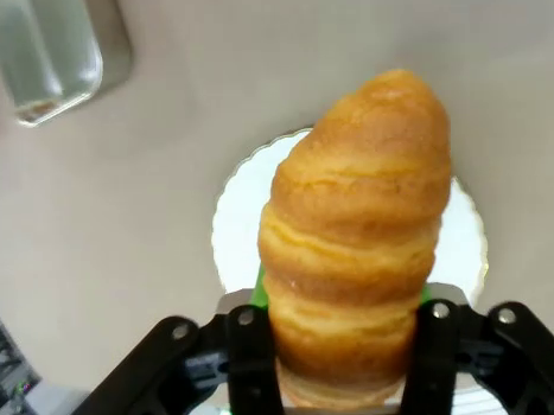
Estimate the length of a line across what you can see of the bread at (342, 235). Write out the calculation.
Actual span ~ 4.5 cm
Edges: (261, 217), (433, 257)
Span in the image = sqrt((433 - 261)**2 + (257 - 217)**2) = 177 px
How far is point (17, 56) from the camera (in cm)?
33.0
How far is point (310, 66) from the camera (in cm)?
30.6
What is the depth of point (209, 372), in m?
0.097
